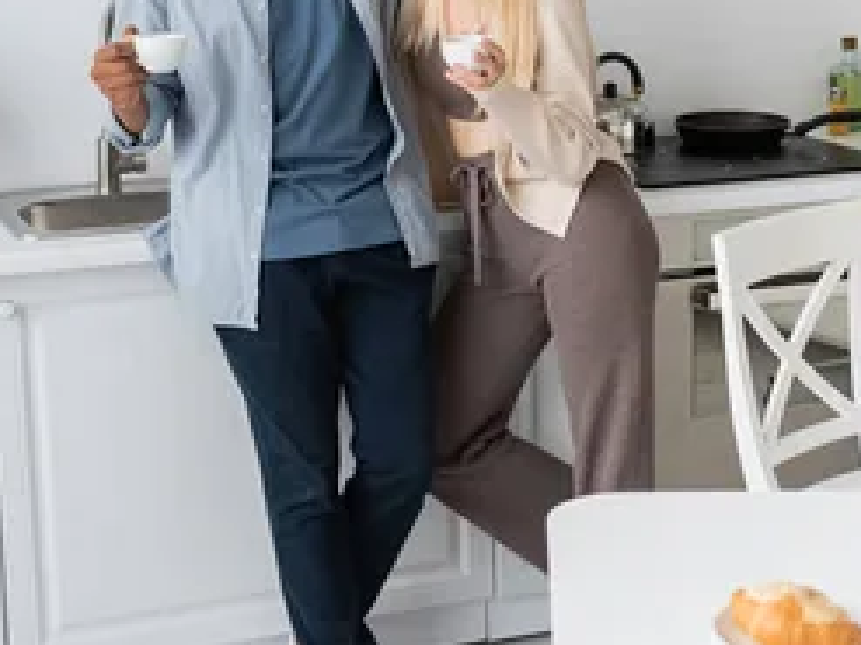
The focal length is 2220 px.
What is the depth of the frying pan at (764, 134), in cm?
409.0
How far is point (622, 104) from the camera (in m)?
4.133
